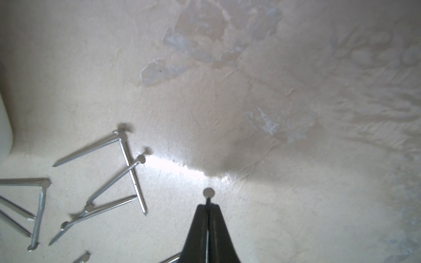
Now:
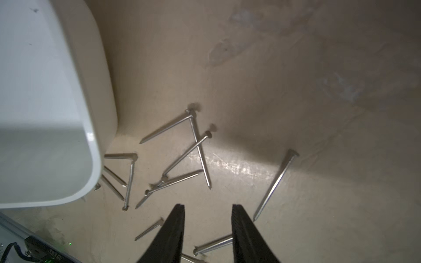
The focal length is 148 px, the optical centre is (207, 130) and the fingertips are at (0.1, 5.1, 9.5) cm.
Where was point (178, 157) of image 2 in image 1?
[106, 181]
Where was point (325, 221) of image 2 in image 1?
[253, 235]
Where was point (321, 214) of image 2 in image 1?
[250, 229]
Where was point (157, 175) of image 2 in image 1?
[80, 203]
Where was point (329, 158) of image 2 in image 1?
[255, 181]
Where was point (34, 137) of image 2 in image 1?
out of view
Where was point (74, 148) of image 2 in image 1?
out of view
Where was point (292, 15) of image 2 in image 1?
[223, 49]
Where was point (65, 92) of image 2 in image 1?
out of view
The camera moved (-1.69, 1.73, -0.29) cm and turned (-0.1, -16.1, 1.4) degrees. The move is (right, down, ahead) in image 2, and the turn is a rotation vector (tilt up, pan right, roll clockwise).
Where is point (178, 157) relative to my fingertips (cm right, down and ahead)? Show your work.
Same point in image 1: (106, 181)
Lens distortion: small
With the camera's turn undone = (106, 181) rotated by (0.1, 16.1, -1.4) degrees = (159, 176)
Shift in x = 159 - 178 = -19 px
Pixels from centre = 159 - 207 = -48 px
Depth = (focal length * move right - pixels from centre * move ahead) / shift = (148 * (-1.69) - (-48) * (-0.29)) / (-19) = (-250.12 - 13.92) / (-19) = -264.04 / (-19) = 13.9 cm
Right of the camera: about -2.8 cm
Down from the camera: about 2.3 cm
Offset = (right, down, depth) - fingertips = (-2.8, 2.3, 13.9) - (0.1, 5.1, 9.5) = (-2.9, -2.8, 4.4) cm
Between the fingers? no
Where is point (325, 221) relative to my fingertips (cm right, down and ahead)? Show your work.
Same point in image 1: (253, 235)
Lens distortion: small, but non-square pixels can throw off triangulation
Estimated depth: about 11.7 cm
Right of the camera: about 9.4 cm
Down from the camera: about 6.8 cm
Offset = (right, down, depth) - fingertips = (9.4, 6.8, 11.7) - (0.1, 5.1, 9.5) = (9.3, 1.7, 2.2) cm
Between the fingers? no
